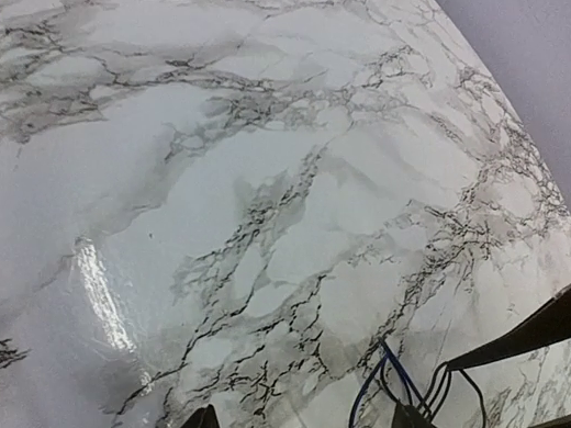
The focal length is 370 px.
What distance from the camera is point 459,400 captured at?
0.654 ft

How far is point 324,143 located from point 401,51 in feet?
0.591

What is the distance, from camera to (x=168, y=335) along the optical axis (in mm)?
149

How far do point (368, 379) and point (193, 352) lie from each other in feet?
0.306

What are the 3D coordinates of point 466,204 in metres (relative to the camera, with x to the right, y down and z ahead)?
(0.147, -0.009, 0.278)

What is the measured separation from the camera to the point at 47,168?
153mm

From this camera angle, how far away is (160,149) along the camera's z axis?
0.600ft

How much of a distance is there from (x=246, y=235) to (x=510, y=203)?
272mm

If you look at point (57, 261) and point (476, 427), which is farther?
point (476, 427)

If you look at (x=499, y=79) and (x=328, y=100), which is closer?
(x=328, y=100)

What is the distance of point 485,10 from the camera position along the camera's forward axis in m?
0.450

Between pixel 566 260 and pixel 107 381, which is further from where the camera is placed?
pixel 566 260

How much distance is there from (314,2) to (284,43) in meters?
0.085

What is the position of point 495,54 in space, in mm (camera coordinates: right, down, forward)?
(311, -244, 459)

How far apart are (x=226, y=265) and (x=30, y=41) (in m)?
0.181

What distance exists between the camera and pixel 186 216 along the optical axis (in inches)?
6.87

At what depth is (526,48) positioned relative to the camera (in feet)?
1.382

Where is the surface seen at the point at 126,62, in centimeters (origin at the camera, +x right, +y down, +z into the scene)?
(-9.4, -9.1, 19.5)

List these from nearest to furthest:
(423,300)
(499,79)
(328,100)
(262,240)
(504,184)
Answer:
(262,240)
(423,300)
(328,100)
(504,184)
(499,79)

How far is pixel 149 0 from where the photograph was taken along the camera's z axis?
222 millimetres

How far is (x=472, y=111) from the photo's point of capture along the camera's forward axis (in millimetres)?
354

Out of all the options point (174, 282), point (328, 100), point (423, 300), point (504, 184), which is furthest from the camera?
point (504, 184)

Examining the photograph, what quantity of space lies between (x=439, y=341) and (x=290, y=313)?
10.6 cm
